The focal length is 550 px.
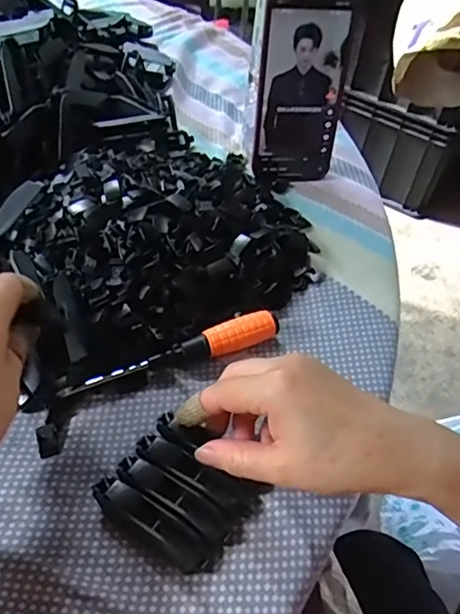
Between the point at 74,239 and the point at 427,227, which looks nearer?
the point at 74,239

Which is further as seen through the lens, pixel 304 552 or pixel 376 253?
pixel 376 253

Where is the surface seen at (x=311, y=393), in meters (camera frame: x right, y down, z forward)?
(0.041, 0.044, 0.280)

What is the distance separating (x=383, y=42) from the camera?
166.4 centimetres

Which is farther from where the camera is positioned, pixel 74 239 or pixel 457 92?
pixel 457 92

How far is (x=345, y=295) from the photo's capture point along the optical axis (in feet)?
1.45

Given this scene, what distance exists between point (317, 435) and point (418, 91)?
158.1 cm

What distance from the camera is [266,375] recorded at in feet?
0.94

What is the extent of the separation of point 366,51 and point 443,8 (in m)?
0.32

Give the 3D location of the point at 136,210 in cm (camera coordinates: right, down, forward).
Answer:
(-7.1, -7.3, 42.2)

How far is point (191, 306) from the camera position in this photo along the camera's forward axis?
401 millimetres

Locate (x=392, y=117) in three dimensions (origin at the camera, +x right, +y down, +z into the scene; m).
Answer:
(0.515, -0.600, 1.802)

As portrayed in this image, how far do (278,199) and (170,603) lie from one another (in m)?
0.36

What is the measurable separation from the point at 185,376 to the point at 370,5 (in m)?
1.60

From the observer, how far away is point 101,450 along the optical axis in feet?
1.10

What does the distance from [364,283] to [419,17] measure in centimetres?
131.8

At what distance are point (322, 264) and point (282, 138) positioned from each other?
0.14 m

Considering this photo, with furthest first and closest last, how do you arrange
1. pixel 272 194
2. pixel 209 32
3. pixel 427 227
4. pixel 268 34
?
1. pixel 427 227
2. pixel 209 32
3. pixel 272 194
4. pixel 268 34

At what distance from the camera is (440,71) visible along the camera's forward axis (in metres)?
1.50

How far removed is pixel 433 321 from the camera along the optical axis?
158.2 centimetres

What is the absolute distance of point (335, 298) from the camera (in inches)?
17.35

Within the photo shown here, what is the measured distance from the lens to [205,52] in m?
0.74

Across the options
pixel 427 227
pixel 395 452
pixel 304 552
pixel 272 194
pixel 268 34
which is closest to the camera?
pixel 395 452
